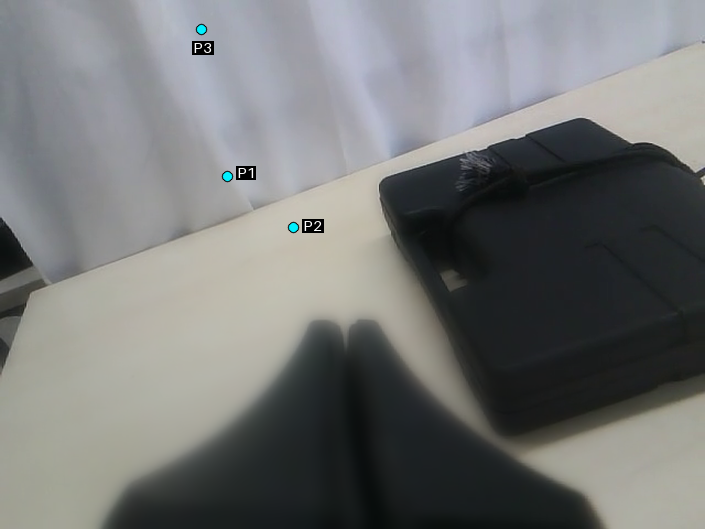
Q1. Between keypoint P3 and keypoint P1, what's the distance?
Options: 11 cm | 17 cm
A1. 17 cm

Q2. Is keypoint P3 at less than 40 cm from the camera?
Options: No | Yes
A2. No

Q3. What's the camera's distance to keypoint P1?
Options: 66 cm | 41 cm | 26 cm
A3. 66 cm

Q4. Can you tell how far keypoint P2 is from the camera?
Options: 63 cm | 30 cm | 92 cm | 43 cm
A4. 63 cm

